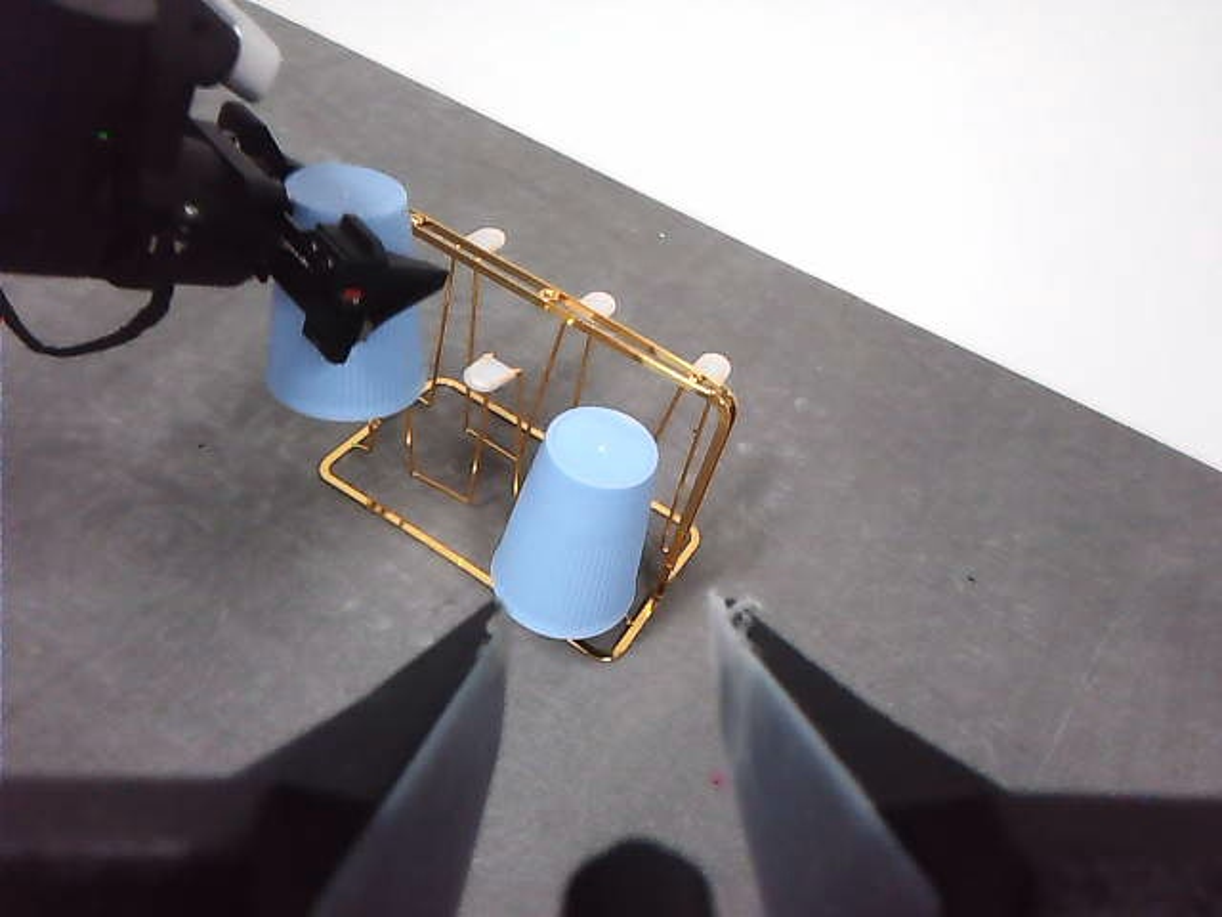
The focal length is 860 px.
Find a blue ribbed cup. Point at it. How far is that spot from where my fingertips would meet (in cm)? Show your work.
Where the fingertips would meet: at (633, 662), depth ≈ 12.3 cm
Blue ribbed cup: at (566, 562), depth ≈ 42.3 cm
Ahead = object depth − fingertip depth = 42.3 − 12.3 = 30.0 cm
Right of the fingertips ≈ -3.1 cm
Down from the fingertips ≈ 2.3 cm
Total distance = √(ahead² + right² + down²) = √(30.0² + (-3.1)² + 2.3²) = 30.2 cm
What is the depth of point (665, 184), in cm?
86.3
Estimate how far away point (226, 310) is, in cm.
62.4
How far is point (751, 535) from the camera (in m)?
0.59
